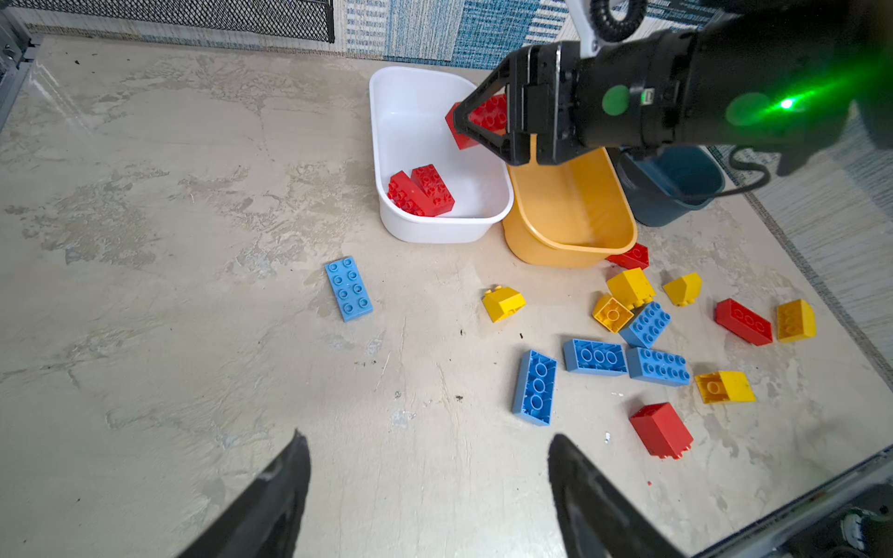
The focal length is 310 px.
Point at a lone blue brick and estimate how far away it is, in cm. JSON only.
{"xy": [349, 288], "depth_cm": 33.5}
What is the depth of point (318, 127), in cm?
44.0
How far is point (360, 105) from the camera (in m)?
0.477
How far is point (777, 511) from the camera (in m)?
0.342
